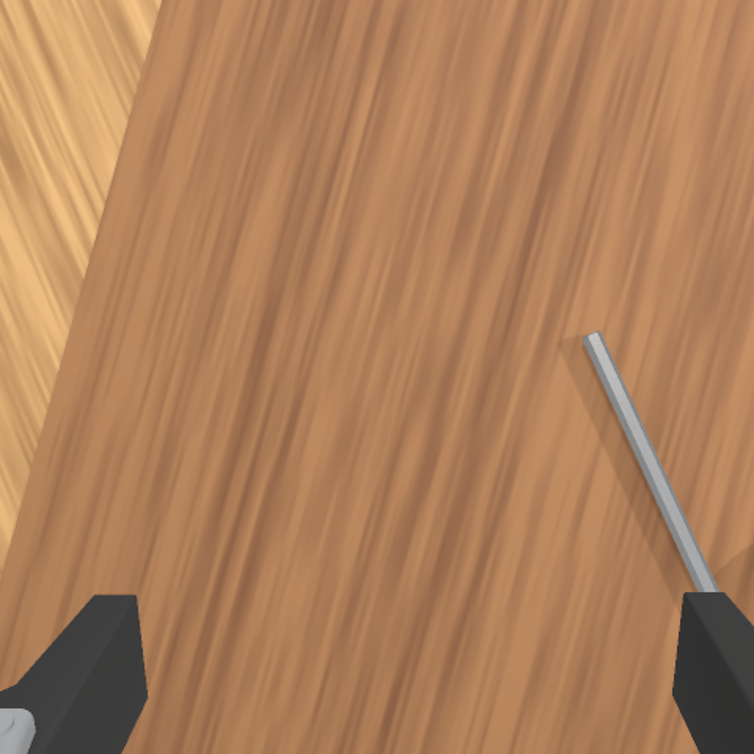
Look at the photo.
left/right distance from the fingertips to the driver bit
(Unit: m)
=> 0.061 m right
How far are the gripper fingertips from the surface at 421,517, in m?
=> about 0.096 m
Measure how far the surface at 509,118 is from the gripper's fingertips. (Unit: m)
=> about 0.149 m
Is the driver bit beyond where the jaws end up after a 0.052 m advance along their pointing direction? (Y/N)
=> Y
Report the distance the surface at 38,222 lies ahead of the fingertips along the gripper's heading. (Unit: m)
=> about 0.127 m
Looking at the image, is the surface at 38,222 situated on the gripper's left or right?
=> left
